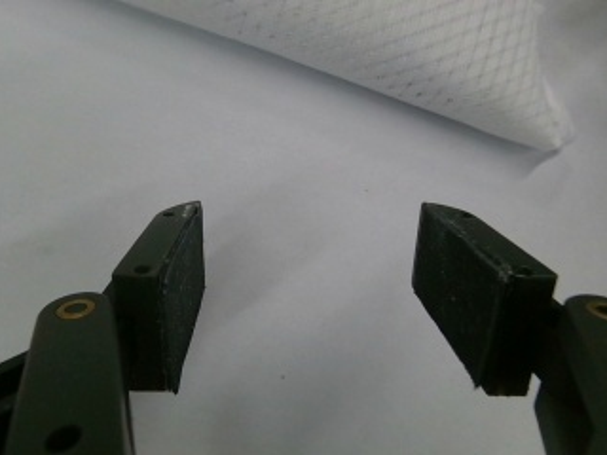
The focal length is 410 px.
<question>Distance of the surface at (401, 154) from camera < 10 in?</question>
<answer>yes</answer>
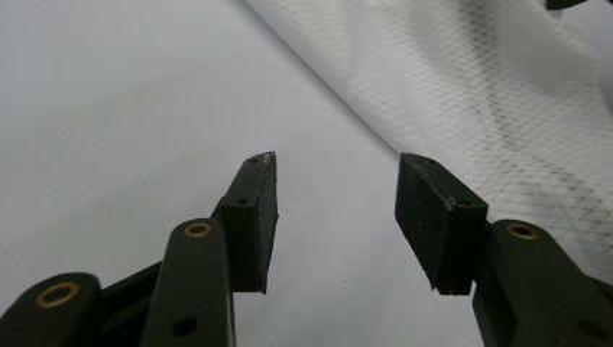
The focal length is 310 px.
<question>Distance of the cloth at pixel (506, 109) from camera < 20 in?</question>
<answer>yes</answer>
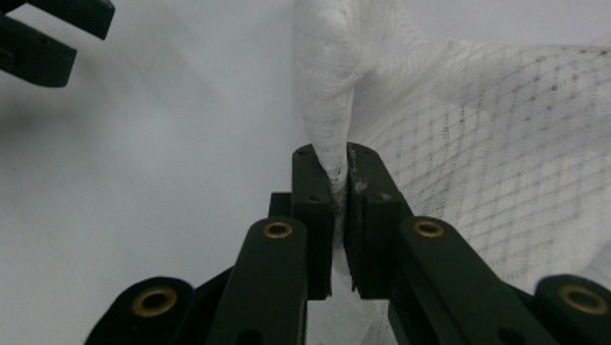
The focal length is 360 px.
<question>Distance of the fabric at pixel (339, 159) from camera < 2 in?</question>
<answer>no</answer>
